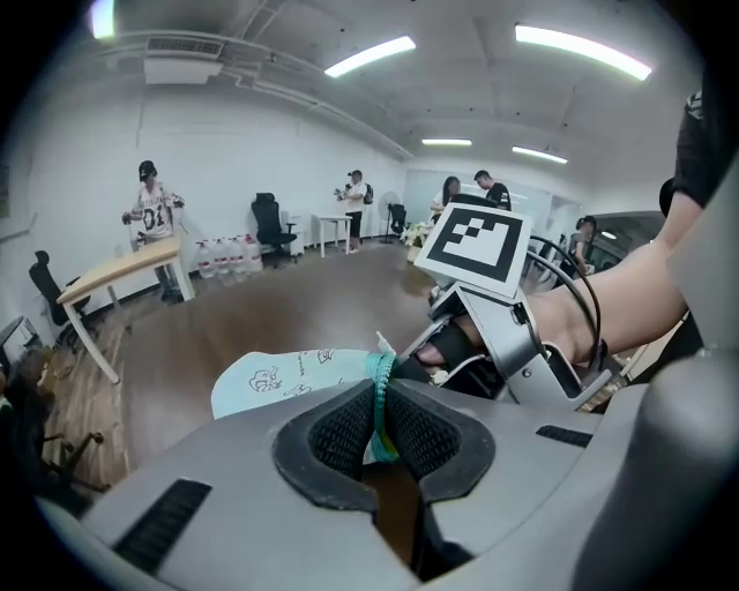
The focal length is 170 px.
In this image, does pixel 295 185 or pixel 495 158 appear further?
pixel 495 158

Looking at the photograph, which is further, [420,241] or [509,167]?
[509,167]

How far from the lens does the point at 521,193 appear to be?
3.58m

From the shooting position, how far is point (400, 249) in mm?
1057

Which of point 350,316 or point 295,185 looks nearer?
point 350,316

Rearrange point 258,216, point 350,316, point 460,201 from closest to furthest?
point 350,316 → point 460,201 → point 258,216

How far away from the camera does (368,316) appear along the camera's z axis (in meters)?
0.40

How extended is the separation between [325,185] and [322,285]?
3.87 meters

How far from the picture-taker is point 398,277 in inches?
25.10

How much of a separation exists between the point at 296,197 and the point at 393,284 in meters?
3.49

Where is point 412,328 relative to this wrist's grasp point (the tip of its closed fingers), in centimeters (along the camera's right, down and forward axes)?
(7.2, 2.1, 26.5)

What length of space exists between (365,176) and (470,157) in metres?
3.19

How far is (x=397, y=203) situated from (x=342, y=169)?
1.98 meters

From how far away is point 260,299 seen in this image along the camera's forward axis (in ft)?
1.33

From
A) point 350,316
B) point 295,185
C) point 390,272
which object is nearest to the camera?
point 350,316

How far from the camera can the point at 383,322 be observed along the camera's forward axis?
38.3 cm

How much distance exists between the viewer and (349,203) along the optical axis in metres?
3.31

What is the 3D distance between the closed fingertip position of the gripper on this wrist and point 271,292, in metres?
0.45

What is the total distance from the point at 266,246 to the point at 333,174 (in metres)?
2.18

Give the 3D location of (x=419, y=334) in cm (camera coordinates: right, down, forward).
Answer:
(9.2, 8.4, 36.0)

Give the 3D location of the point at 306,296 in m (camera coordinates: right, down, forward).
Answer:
(-0.185, 0.004, 0.446)

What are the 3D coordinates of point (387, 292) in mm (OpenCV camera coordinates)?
(33, -6, 516)

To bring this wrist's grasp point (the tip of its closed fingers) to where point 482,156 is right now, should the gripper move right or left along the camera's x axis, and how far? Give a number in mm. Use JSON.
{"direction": "right", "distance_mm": 3048}

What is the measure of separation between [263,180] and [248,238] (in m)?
1.09

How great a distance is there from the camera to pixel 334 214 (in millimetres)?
3917

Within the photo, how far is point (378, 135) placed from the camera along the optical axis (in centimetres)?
334.5
